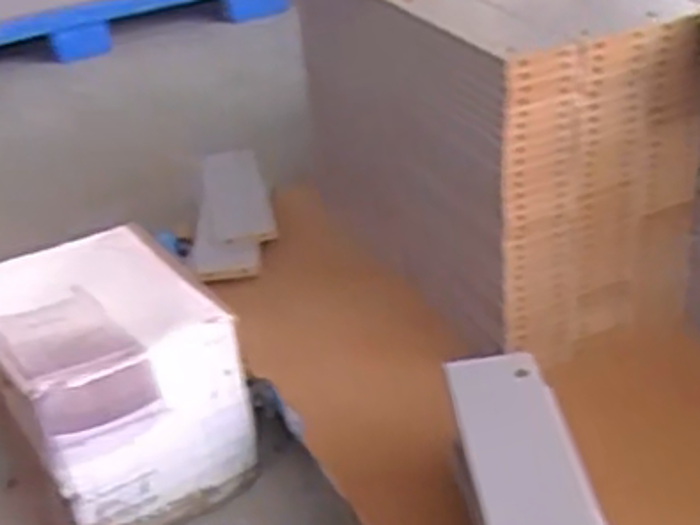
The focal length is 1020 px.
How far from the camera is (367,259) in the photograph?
128.9cm

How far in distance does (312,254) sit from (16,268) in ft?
1.161

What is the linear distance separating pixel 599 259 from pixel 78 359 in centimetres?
54.8

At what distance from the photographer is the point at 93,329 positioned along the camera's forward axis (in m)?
1.111

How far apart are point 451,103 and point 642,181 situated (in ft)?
0.709

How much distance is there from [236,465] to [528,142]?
20.03 inches

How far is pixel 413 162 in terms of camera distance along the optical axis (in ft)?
3.914

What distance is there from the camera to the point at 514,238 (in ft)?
3.337

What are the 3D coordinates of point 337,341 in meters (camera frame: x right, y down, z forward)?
(-0.014, 0.090, 1.164)

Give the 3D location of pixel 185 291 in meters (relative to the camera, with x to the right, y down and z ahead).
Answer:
(-0.180, 0.032, 1.139)

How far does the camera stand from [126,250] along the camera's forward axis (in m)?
1.217

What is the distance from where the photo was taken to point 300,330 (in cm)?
119.5

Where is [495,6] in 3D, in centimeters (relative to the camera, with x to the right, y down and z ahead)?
(16.3, -28.7, 114.9)

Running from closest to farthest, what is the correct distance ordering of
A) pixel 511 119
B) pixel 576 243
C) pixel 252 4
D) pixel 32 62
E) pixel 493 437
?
pixel 493 437 < pixel 511 119 < pixel 576 243 < pixel 32 62 < pixel 252 4

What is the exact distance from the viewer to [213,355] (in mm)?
1092

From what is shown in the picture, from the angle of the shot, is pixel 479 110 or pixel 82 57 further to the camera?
pixel 82 57

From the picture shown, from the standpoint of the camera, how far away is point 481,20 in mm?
1151

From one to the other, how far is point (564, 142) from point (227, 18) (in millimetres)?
1728

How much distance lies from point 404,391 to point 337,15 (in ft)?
1.607

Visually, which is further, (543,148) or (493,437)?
(543,148)

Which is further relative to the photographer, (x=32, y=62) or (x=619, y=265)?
(x=32, y=62)

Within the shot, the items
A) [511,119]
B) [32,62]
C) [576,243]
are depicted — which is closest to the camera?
[511,119]

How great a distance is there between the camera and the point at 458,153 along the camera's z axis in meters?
1.056
